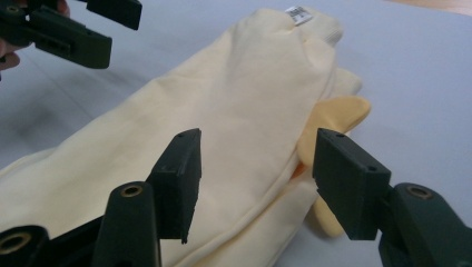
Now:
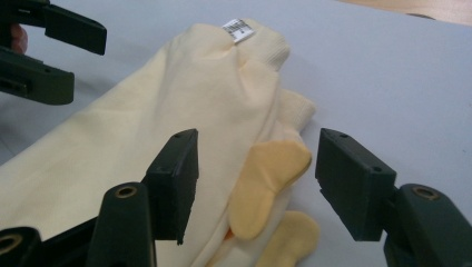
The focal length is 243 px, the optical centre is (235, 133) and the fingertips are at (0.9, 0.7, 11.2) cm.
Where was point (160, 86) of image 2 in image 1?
[229, 58]
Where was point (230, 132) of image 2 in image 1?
[298, 92]
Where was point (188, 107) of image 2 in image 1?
[261, 71]
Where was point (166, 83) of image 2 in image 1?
[237, 55]
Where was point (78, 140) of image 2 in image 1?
[158, 101]
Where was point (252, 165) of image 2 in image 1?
[317, 116]
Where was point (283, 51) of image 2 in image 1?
[337, 33]
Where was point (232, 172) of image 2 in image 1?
[298, 123]
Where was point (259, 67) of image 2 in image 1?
[320, 43]
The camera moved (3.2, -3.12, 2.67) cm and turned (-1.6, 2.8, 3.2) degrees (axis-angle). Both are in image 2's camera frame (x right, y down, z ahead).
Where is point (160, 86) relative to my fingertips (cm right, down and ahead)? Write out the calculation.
Same point in image 1: (229, 58)
Lens distortion: small
Corrected for the turn = (229, 58) rotated by (1.6, -2.8, -3.2) degrees = (213, 51)
Parallax in x = 213 - 160 = 53 px
Pixels from centre = 213 - 235 = -22 px
Depth = (focal length * move right - pixels from centre * move ahead) / parallax = (243 * 3.2 - (-22) * 2.67) / 53 = (777.6 - (-58.74)) / 53 = 836.34 / 53 = 15.8 cm
Right of the camera = (x - centre x) * depth / focal length = (160 - 235) * 15.8 / 243 = -4.9 cm
Down from the camera = (y - centre y) * depth / focal length = (86 - 133) * 15.8 / 243 = -3.1 cm
Offset = (right, down, depth) - fingertips = (-4.9, -3.1, 15.8) - (0.9, 0.7, 11.2) = (-5.8, -3.8, 4.6) cm
Is that point where the fingertips would close? no
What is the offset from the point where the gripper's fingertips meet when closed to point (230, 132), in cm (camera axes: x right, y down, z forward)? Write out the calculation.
Same point in image 1: (298, 92)
Lens distortion: small
Corrected for the turn = (298, 92) rotated by (1.6, -2.8, -3.2) degrees = (283, 82)
Parallax in x = 283 - 230 = 53 px
Pixels from centre = 283 - 235 = 48 px
Depth = (focal length * move right - pixels from centre * move ahead) / parallax = (243 * 3.2 - 48 * 2.67) / 53 = (777.6 - 128.16) / 53 = 649.44 / 53 = 12.3 cm
Right of the camera = (x - centre x) * depth / focal length = (230 - 235) * 12.3 / 243 = -0.3 cm
Down from the camera = (y - centre y) * depth / focal length = (132 - 133) * 12.3 / 243 = -0.1 cm
Offset = (right, down, depth) - fingertips = (-0.3, -0.1, 12.3) - (0.9, 0.7, 11.2) = (-1.2, -0.8, 1.1) cm
Is that point where the fingertips would close? maybe
